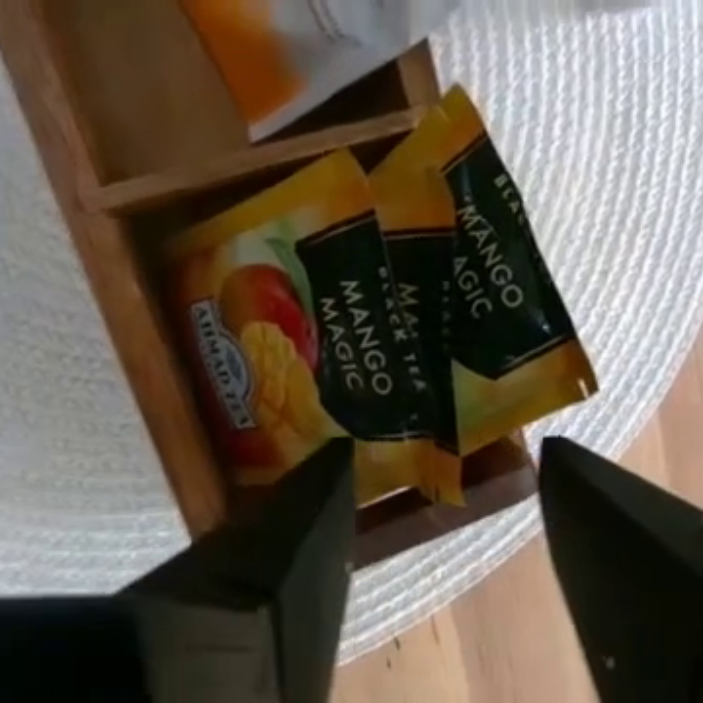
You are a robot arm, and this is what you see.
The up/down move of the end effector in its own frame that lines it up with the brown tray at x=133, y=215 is 4 cm up.
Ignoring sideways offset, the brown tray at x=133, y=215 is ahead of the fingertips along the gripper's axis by 3 cm.
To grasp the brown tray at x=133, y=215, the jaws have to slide left.
